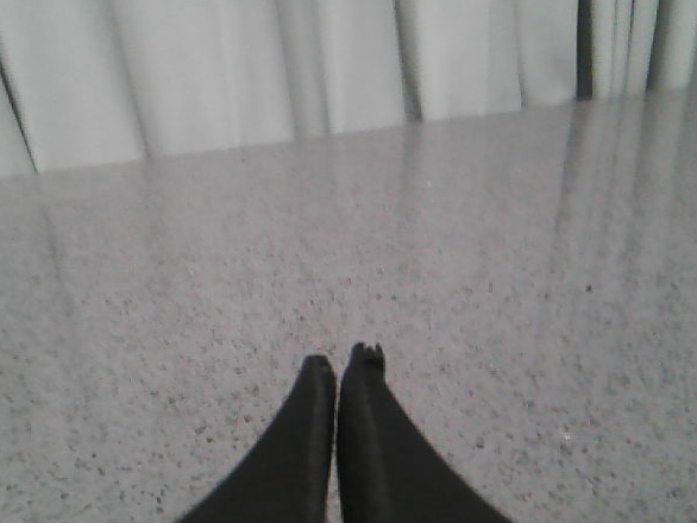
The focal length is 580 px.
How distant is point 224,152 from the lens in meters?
0.612

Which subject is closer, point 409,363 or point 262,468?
point 262,468

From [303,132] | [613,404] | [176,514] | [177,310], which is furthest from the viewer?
[303,132]

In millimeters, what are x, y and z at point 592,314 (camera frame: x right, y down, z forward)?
(125, 27, 307)

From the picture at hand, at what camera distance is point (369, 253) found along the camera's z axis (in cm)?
38.2

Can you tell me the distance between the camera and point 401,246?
390 millimetres

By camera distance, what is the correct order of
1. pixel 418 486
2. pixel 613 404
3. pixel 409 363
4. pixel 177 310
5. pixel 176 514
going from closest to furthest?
pixel 418 486 → pixel 176 514 → pixel 613 404 → pixel 409 363 → pixel 177 310

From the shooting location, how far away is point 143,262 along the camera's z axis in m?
0.387

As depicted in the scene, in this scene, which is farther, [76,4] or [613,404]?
[76,4]

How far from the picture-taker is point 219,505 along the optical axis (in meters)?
0.067

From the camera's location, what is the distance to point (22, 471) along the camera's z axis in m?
0.227

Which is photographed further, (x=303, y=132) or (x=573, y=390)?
(x=303, y=132)

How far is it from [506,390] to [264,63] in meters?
0.437

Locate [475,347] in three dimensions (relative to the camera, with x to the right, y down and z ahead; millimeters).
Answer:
(61, 41, 285)

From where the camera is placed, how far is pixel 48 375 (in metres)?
0.281

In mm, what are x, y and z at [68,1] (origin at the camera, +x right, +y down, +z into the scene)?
(-244, -227, 501)

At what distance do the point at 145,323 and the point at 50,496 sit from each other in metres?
0.115

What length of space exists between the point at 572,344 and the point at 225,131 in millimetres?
434

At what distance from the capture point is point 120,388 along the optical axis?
0.884 feet

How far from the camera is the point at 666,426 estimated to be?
0.768 ft

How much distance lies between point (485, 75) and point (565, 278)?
393 mm

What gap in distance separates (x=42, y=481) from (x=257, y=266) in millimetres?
179

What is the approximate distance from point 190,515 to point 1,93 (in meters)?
0.570
